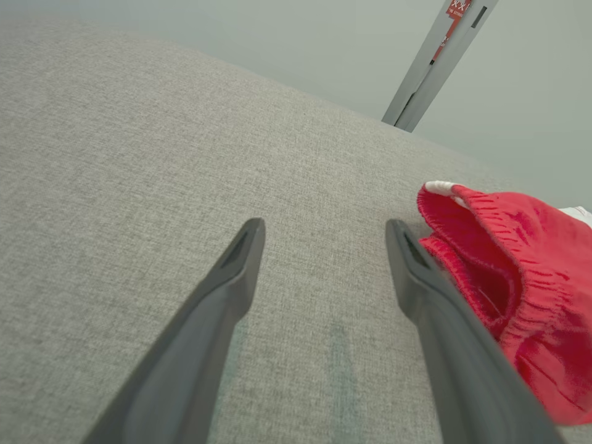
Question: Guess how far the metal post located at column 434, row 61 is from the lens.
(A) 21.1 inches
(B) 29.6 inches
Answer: (A) 21.1 inches

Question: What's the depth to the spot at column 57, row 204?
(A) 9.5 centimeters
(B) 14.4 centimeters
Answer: (B) 14.4 centimeters

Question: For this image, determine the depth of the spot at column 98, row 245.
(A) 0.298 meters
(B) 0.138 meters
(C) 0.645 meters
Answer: (B) 0.138 meters

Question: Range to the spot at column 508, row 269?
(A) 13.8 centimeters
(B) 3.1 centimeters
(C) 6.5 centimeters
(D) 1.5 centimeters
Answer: (A) 13.8 centimeters

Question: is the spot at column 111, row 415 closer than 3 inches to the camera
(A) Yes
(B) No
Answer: (A) Yes

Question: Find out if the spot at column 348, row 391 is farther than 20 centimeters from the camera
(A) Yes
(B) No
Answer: (B) No

